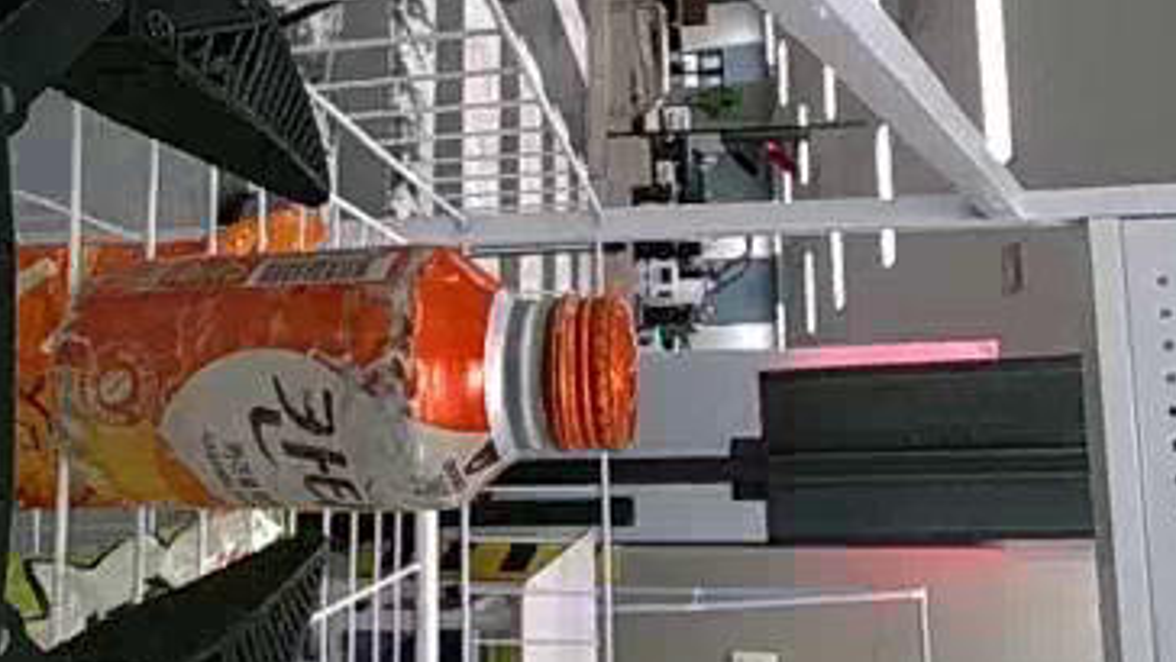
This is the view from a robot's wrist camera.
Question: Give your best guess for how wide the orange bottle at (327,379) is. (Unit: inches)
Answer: 2.2 inches.

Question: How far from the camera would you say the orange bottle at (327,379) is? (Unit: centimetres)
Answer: 14.4 centimetres.

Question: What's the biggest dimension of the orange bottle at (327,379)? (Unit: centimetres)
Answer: 12.8 centimetres.

